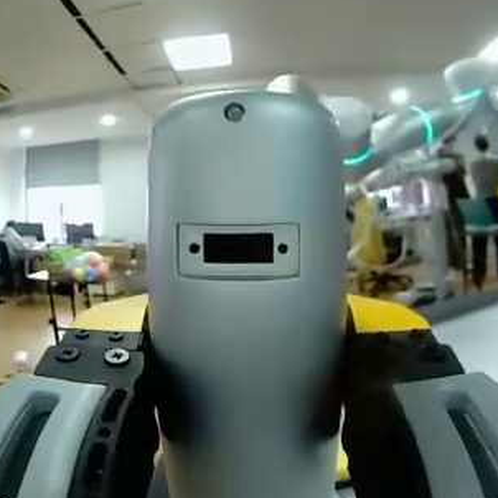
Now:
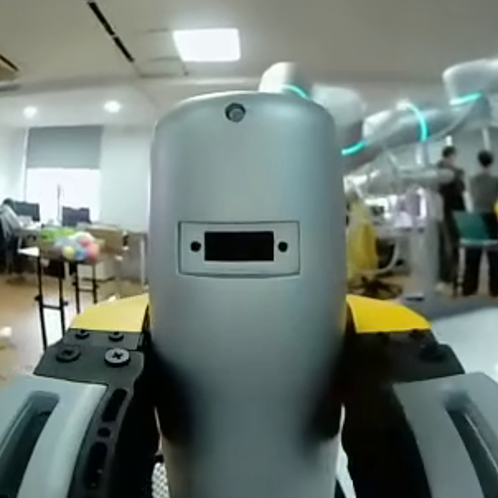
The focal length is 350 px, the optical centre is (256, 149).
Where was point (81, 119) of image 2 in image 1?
[78, 135]
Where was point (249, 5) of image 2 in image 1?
[238, 10]
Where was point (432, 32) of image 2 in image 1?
[422, 22]
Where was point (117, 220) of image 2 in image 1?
[122, 234]
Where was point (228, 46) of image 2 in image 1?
[219, 52]
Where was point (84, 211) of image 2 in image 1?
[88, 227]
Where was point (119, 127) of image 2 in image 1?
[116, 140]
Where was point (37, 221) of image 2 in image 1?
[41, 241]
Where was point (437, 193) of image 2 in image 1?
[440, 183]
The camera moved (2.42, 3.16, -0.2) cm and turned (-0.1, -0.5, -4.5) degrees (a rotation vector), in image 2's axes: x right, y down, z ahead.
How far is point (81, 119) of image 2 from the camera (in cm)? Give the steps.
Same point in image 1: (78, 135)
Lens distortion: too large to triangulate
Estimated depth ≈ 481.9 cm
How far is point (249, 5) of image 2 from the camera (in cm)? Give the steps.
Same point in image 1: (238, 10)
Lens distortion: too large to triangulate
Estimated depth ≈ 270.2 cm
